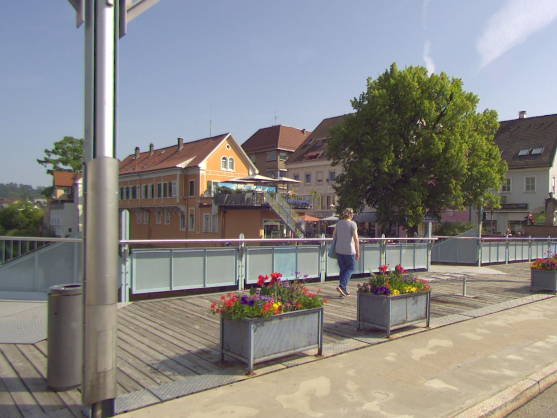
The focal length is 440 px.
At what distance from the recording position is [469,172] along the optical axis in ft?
91.0

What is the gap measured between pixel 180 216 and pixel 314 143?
22836 mm

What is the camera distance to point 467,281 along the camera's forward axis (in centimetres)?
1051

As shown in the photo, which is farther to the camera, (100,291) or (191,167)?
(191,167)

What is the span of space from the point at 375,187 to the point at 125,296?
28.2m

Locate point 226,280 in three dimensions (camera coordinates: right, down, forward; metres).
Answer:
(-1.01, 1.34, 8.70)

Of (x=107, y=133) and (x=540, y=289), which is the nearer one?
(x=107, y=133)

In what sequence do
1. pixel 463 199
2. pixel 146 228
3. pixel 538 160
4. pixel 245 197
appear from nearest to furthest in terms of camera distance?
1. pixel 463 199
2. pixel 538 160
3. pixel 245 197
4. pixel 146 228

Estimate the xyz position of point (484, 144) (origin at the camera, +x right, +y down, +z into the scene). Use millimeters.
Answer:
(13920, -4232, 28896)

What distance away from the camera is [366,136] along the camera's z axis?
30214 mm

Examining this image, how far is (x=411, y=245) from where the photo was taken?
41.0 ft

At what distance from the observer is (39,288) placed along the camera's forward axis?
301 inches

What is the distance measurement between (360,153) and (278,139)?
47.7 m

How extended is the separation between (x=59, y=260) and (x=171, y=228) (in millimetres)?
48760

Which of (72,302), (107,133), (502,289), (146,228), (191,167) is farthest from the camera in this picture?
(146,228)

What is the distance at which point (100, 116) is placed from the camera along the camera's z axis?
10.6 feet

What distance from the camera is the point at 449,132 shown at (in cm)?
2811

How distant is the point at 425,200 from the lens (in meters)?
29.2

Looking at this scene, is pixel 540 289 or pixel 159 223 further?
pixel 159 223

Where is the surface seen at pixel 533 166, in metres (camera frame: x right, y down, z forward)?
(23.85, -3.88, 39.54)

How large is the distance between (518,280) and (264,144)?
70473 millimetres

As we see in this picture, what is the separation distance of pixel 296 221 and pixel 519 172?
2215cm

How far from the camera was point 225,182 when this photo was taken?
47.8 meters
